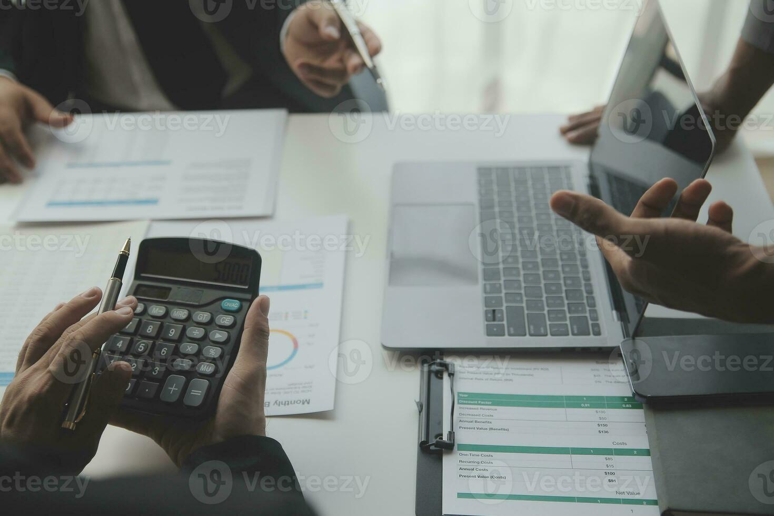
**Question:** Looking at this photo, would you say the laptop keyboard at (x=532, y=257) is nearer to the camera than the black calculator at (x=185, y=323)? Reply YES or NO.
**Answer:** NO

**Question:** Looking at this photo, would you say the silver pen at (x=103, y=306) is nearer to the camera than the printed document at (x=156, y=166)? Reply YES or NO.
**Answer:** YES

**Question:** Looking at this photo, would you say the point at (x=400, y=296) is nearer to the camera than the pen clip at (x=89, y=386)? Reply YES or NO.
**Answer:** NO

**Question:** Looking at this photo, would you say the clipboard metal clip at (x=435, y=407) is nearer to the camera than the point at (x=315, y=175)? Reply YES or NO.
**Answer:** YES

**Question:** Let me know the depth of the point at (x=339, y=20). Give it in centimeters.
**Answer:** around 79.2 centimeters

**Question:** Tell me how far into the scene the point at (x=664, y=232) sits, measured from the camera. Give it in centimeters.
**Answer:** around 49.7 centimeters

